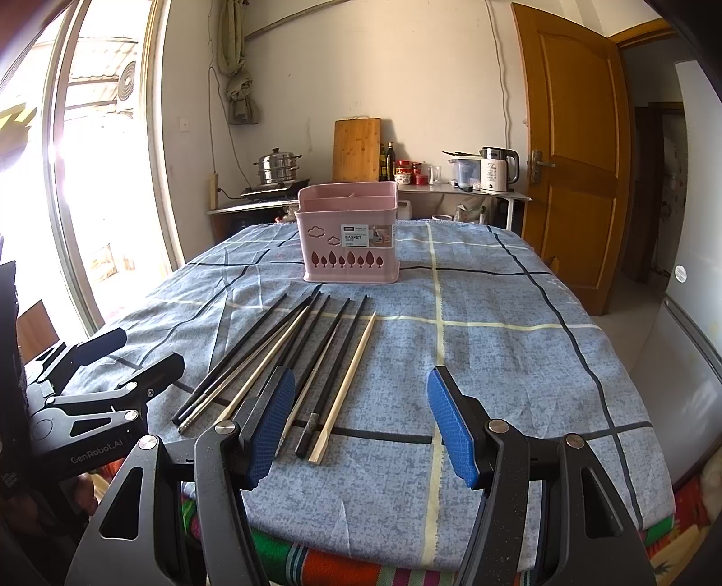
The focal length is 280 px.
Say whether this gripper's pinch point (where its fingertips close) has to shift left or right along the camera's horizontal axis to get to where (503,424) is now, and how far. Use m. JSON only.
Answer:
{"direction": "right", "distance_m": 0.045}

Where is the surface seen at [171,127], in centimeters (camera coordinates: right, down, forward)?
(-105.4, -98.2, 105.1)

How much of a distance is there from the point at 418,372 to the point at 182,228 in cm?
161.9

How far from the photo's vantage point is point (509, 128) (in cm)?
132.4

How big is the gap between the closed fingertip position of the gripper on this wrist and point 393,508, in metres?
0.092

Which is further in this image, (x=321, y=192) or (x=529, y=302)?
(x=321, y=192)

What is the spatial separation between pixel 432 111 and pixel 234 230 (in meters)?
1.505

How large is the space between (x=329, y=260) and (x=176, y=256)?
145.0 cm

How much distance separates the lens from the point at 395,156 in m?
1.579

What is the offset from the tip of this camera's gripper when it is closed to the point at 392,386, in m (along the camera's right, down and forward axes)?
(0.027, 0.036, 0.100)

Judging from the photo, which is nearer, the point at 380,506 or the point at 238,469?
the point at 238,469

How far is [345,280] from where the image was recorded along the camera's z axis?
419 mm

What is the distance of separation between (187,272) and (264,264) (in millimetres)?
186

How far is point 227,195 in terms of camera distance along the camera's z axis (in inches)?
64.34

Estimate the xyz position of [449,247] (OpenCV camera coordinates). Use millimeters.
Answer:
(181, -112, 531)

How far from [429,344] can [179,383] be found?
10.38 inches

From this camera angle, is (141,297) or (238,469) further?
(141,297)

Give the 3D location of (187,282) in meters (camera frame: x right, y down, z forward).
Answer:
(-0.333, -0.040, 0.464)

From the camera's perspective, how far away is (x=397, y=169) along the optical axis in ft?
5.122

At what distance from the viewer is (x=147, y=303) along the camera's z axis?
398mm

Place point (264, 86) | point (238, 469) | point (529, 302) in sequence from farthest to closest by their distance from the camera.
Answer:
point (264, 86) > point (529, 302) > point (238, 469)

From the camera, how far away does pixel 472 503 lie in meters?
0.130

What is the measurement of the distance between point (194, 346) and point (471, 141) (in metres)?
1.811

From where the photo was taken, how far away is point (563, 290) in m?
0.345

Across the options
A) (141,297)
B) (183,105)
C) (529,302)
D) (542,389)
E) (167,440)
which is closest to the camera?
(167,440)

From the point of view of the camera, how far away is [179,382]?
236 mm

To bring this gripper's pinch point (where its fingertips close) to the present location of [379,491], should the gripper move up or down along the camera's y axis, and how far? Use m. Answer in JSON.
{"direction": "down", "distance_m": 0.084}
